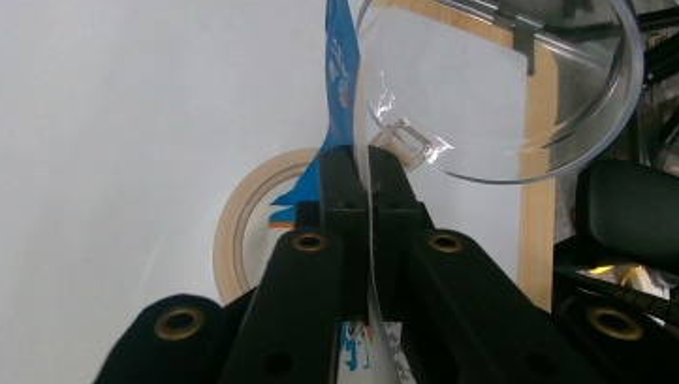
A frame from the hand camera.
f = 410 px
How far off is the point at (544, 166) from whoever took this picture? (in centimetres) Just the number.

12.9

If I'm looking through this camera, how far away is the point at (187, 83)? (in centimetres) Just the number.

24.8

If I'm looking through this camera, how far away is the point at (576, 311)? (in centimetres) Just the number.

6.3

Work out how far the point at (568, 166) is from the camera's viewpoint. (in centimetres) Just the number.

12.4

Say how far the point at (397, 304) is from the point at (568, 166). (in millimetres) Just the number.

74

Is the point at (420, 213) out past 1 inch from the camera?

yes

